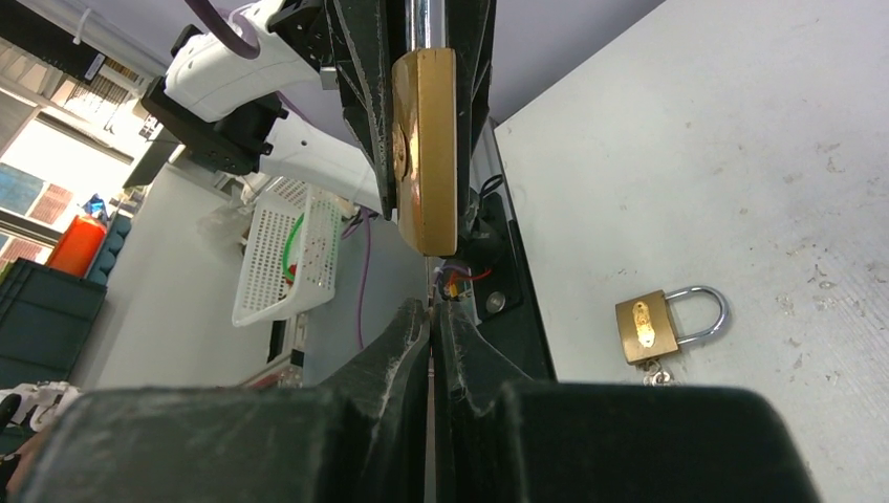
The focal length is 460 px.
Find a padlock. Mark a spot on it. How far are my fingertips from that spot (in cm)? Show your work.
Where the fingertips would meet: pixel (431, 306), depth ≈ 14.9 cm
Padlock: pixel (646, 329), depth ≈ 44.6 cm
Ahead = object depth − fingertip depth = 44.6 − 14.9 = 29.7 cm
Right of the fingertips ≈ 20.5 cm
Down from the fingertips ≈ 5.9 cm
Straight-line distance = √(ahead² + right² + down²) = √(29.7² + 20.5² + 5.9²) = 36.6 cm
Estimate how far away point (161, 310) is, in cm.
229.4
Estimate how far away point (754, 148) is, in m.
0.464
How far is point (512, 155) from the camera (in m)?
0.726
